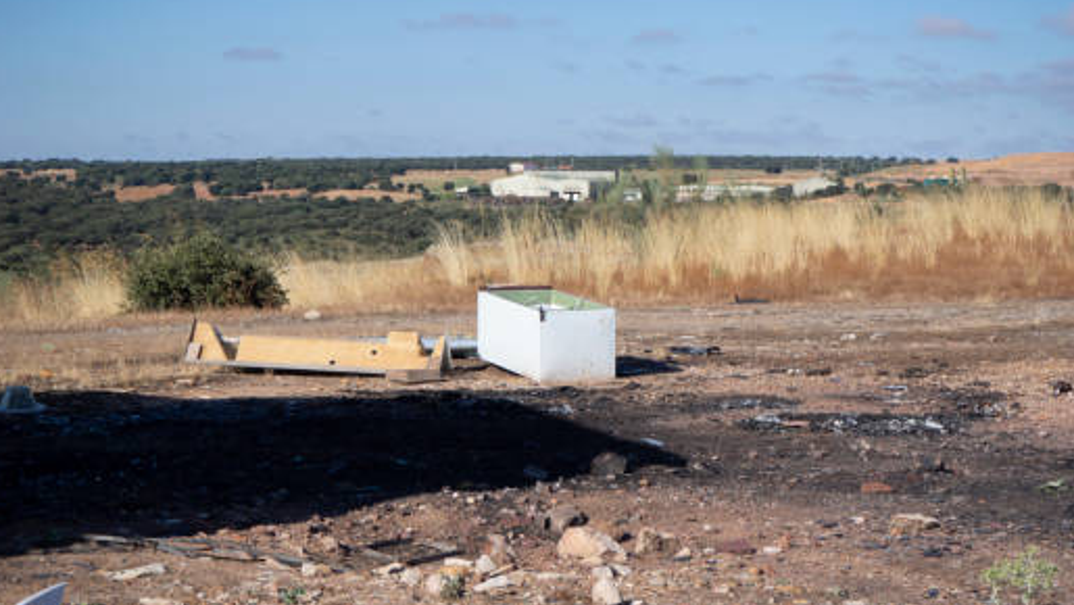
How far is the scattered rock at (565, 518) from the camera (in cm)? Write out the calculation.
Endpoints: (544, 528), (583, 511)
Physical size ~ 22.6 cm
Size in pixels = sqrt((583 - 544)**2 + (528 - 511)**2) = 43 px
Focal length ~ 1140 px
Distance = focal length * physical size / size in pixels = 1140 * 22.6 / 43 = 599.2 cm
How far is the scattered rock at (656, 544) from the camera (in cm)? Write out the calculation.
Endpoints: (633, 541), (677, 545)
Physical size ~ 22.0 cm
Size in pixels = sqrt((677 - 633)**2 + (545 - 541)**2) = 44 px
Distance = focal length * physical size / size in pixels = 1140 * 22.0 / 44 = 570.0 cm
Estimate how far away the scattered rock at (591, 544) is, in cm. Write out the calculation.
Endpoints: (557, 541), (625, 553)
Physical size ~ 33.9 cm
Size in pixels = sqrt((625 - 557)**2 + (553 - 541)**2) = 69 px
Distance = focal length * physical size / size in pixels = 1140 * 33.9 / 69 = 560.1 cm
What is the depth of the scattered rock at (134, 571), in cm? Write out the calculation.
Endpoints: (110, 578), (165, 567)
Physical size ~ 25.1 cm
Size in pixels = sqrt((165 - 110)**2 + (578 - 567)**2) = 56 px
Distance = focal length * physical size / size in pixels = 1140 * 25.1 / 56 = 511.0 cm
